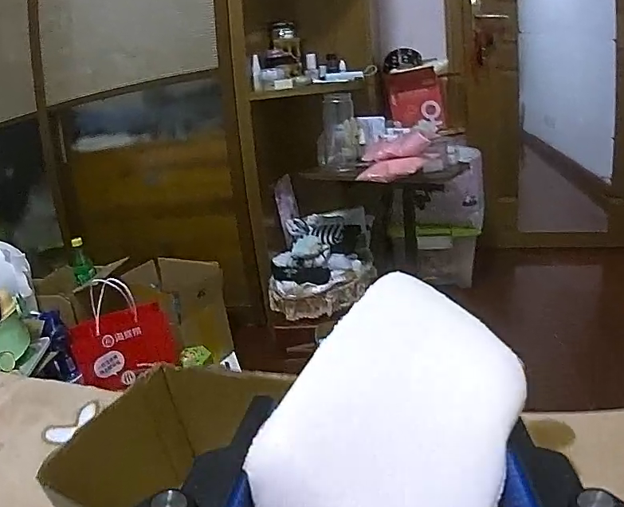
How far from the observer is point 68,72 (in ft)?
4.38

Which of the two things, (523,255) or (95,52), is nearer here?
(95,52)

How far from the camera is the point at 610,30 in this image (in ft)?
4.91

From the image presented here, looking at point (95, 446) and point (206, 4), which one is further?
point (206, 4)

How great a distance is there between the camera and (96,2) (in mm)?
1241

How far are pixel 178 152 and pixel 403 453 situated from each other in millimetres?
1475

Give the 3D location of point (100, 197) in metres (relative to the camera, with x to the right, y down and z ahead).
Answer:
(-0.720, -0.194, 1.556)

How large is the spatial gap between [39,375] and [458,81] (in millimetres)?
1606

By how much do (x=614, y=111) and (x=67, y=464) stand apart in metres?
1.99

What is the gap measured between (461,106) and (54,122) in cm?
143.2

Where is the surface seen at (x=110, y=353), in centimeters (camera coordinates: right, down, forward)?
(-44.8, 21.0, 100.4)

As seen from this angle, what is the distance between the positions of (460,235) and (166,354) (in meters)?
0.94

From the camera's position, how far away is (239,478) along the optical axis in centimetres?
8.5

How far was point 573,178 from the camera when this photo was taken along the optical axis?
176.1cm

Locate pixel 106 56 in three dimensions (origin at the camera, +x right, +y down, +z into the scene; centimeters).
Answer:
(-62.6, -58.5, 129.6)

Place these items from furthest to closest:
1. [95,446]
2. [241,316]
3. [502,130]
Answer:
[502,130] > [241,316] > [95,446]

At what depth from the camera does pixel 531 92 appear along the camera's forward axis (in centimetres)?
168.8

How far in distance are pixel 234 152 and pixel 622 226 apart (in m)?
1.54

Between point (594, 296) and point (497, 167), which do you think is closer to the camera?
point (594, 296)

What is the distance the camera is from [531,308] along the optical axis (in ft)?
4.82

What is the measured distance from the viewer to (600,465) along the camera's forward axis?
0.31m

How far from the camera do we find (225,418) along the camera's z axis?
354 mm

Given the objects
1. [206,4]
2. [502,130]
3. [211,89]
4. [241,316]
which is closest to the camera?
[206,4]
